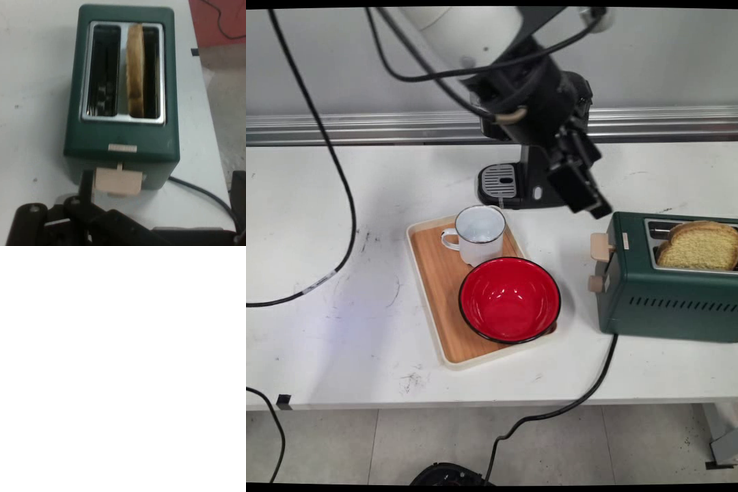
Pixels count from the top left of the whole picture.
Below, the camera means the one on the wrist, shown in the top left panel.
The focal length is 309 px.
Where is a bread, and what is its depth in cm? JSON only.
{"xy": [135, 69], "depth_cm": 31.4}
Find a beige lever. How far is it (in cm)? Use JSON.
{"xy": [118, 182], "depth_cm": 33.0}
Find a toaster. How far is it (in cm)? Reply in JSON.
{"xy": [121, 138], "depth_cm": 33.5}
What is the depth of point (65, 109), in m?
0.530
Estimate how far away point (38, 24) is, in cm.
60.5
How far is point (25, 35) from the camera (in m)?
0.594
